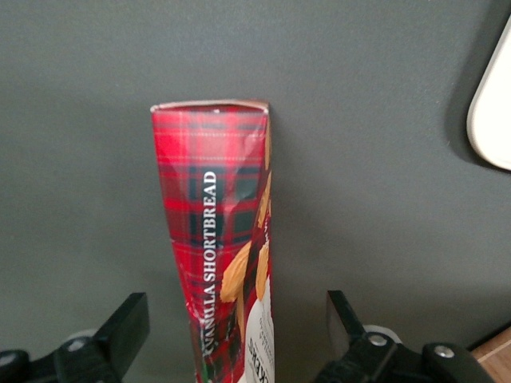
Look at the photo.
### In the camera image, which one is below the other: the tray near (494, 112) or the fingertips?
In the camera image, the fingertips are below the tray near (494, 112).

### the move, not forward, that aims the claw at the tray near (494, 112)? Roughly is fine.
About 165 millimeters right and 99 millimeters up.

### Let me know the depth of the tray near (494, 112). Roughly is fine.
199 millimeters from the camera.

